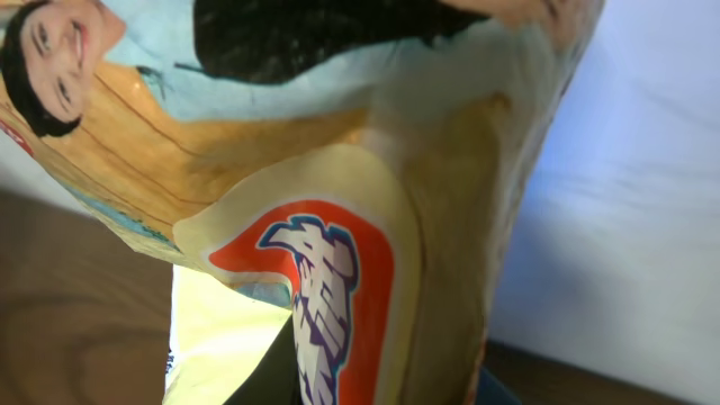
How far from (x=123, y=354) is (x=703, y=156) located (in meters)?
0.336

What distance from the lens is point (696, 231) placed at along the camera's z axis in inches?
5.82

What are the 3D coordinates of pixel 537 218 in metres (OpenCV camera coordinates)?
(0.085, 0.009, 0.172)

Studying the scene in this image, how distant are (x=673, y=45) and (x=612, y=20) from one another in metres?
0.020

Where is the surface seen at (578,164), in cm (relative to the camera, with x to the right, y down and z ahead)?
(9.0, -1.5, 14.7)

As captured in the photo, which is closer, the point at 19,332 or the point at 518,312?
the point at 518,312

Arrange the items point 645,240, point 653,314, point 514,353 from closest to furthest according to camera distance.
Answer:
point 645,240 → point 653,314 → point 514,353

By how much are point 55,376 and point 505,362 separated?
302 mm

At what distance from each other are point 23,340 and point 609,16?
15.32 inches

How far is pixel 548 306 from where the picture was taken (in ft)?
0.684

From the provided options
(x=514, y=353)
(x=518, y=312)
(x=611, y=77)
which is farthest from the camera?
(x=514, y=353)

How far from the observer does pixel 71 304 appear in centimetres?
28.4

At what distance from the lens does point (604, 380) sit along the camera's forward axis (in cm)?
23.1

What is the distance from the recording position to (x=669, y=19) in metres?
0.109

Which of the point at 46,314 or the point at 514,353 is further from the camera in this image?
the point at 46,314

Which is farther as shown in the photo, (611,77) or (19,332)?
(19,332)

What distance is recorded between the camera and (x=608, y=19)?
11.4 cm

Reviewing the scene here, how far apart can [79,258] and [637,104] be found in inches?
15.85

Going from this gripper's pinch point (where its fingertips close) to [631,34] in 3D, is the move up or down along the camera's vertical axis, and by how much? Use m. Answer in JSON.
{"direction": "up", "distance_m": 0.088}

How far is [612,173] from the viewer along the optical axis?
14.5cm

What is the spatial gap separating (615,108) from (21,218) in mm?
487

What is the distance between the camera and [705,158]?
13.0cm

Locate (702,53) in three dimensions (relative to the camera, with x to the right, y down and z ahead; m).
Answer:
(0.106, -0.045, 0.112)

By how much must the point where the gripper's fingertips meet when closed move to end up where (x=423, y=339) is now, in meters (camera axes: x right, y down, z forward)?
(0.010, -0.015, -0.043)

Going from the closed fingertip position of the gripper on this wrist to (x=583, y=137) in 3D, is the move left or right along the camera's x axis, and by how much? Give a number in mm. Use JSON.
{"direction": "right", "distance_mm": 88}

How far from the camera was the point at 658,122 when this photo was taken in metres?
0.127

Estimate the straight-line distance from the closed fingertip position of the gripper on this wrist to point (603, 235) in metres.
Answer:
0.133
